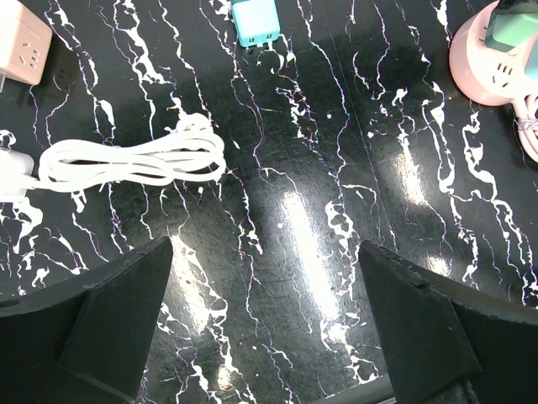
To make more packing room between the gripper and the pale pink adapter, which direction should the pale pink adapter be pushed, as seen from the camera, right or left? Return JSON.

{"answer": "left"}

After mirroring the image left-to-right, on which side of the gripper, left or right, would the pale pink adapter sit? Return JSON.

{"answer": "right"}

